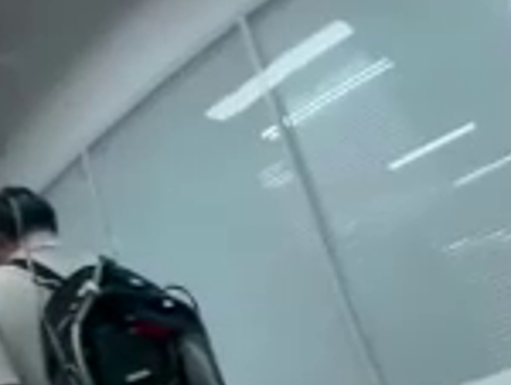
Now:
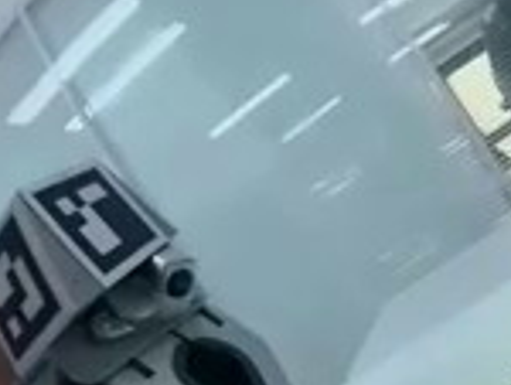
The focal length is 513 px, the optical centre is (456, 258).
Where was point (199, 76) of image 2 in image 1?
[394, 110]
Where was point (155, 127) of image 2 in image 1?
[342, 149]
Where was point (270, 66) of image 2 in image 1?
[461, 112]
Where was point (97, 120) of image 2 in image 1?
[292, 132]
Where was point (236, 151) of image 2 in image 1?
[420, 197]
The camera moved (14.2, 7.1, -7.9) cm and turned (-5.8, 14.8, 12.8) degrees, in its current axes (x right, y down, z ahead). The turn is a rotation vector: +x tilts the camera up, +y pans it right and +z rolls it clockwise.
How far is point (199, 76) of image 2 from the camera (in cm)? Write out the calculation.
Same point in image 1: (394, 110)
Lens distortion: too large to triangulate
Estimated depth ≈ 155.3 cm
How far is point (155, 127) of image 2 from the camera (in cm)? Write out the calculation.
Same point in image 1: (342, 149)
Lens distortion: too large to triangulate
Estimated depth ≈ 158.2 cm
